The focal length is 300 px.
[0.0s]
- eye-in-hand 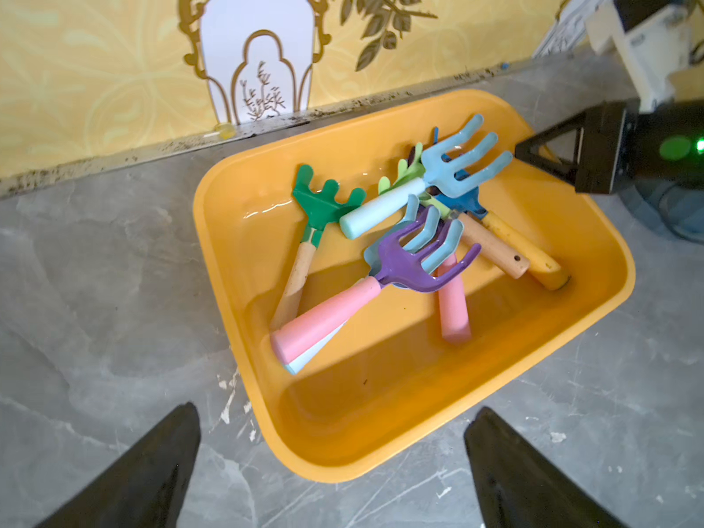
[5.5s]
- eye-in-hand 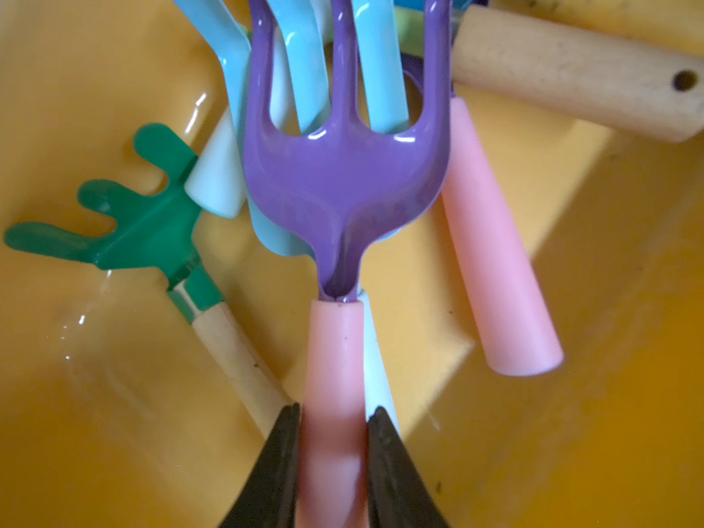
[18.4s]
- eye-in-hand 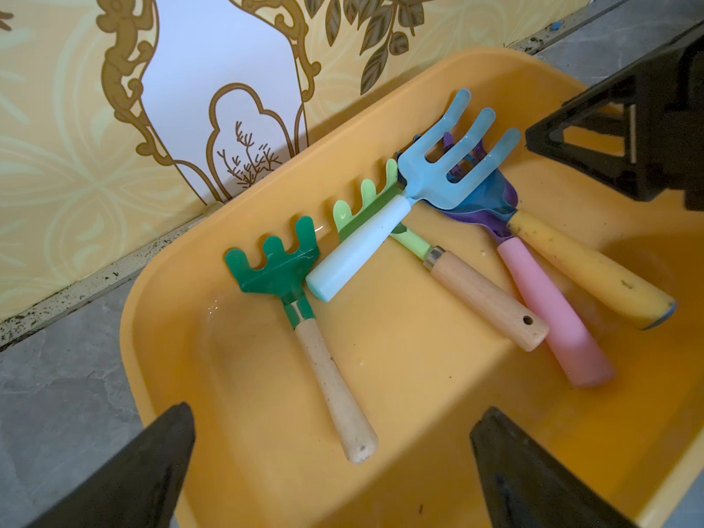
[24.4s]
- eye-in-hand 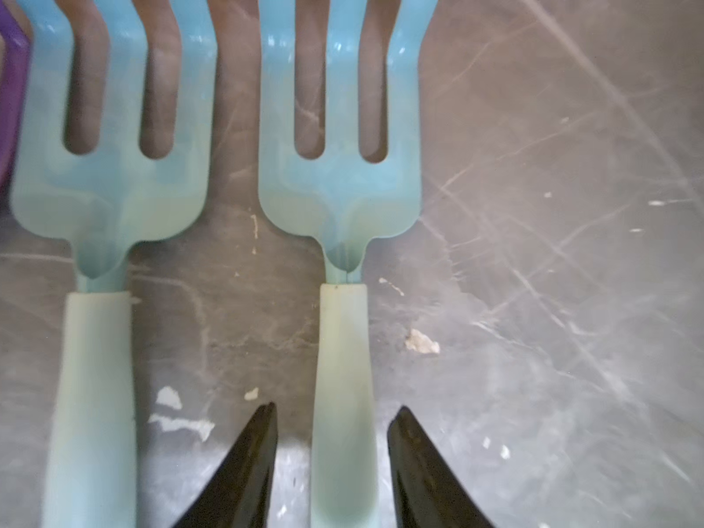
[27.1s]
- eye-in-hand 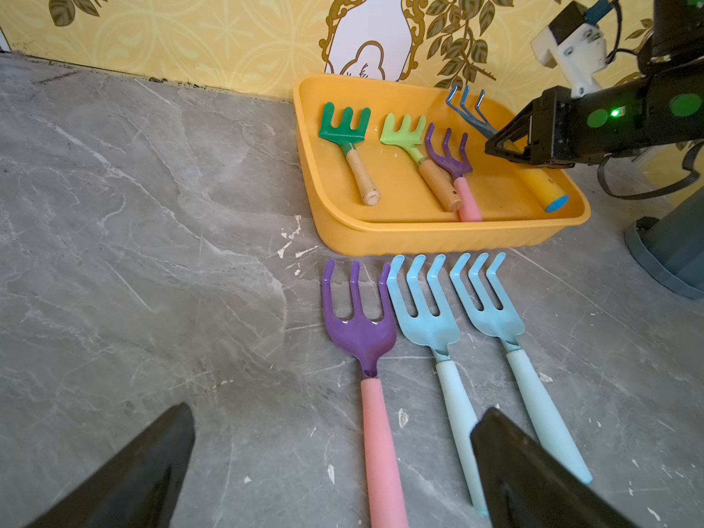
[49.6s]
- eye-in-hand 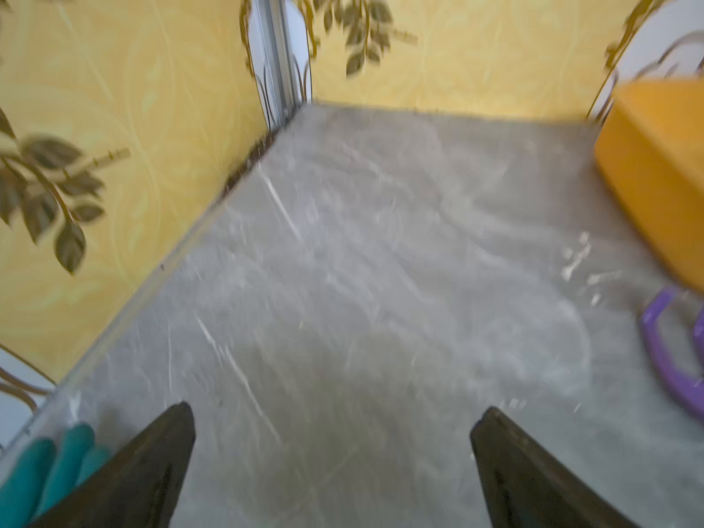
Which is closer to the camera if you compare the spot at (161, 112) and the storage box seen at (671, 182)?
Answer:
storage box seen at (671, 182)
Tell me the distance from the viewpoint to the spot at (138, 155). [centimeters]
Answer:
28.5
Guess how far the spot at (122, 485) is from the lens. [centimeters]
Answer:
6.6
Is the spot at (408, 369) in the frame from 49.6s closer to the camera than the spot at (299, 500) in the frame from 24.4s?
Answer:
no
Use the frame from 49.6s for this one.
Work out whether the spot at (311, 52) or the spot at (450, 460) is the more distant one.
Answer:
spot at (311, 52)
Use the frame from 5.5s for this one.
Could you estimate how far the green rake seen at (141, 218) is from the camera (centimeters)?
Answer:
12.1
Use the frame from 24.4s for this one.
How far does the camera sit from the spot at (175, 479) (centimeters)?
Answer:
10.8
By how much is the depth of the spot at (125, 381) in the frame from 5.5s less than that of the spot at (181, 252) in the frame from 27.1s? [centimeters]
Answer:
12.5
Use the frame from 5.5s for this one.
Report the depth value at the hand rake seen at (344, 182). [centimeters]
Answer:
10.0
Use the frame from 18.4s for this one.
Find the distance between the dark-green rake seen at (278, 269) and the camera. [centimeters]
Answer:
23.6
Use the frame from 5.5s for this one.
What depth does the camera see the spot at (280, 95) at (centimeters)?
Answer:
10.9
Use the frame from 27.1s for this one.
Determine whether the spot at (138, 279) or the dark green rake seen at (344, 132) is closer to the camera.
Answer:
spot at (138, 279)
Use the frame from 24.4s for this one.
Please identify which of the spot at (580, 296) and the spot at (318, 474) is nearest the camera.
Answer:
spot at (318, 474)
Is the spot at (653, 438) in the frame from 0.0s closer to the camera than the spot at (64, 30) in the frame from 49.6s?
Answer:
no
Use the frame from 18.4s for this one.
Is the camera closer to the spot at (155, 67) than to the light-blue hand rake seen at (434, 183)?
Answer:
yes
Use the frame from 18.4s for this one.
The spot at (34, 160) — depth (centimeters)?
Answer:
17.9
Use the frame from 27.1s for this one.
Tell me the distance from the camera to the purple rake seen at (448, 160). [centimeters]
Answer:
45.8
